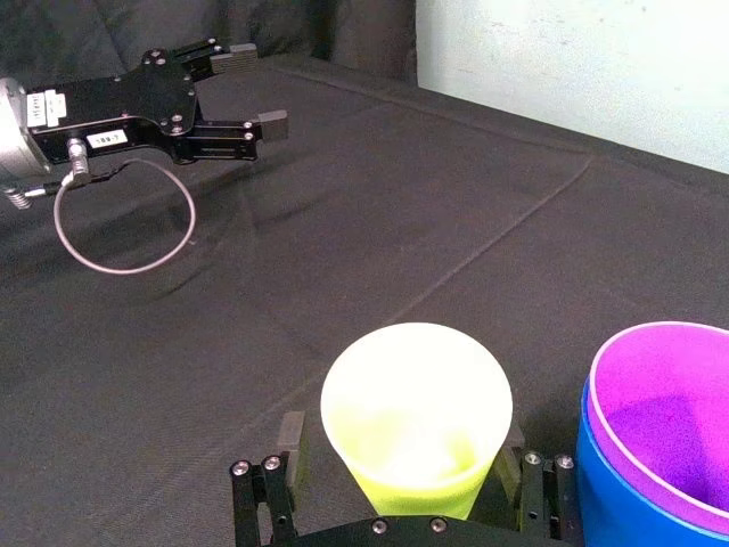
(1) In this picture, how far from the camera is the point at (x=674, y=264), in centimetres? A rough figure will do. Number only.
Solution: 30
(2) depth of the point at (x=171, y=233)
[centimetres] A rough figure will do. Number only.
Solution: 39
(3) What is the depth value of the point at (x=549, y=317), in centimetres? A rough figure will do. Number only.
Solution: 28
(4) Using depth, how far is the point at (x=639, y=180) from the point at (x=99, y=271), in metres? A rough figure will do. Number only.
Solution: 0.45
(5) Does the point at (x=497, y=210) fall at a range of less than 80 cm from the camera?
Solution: Yes
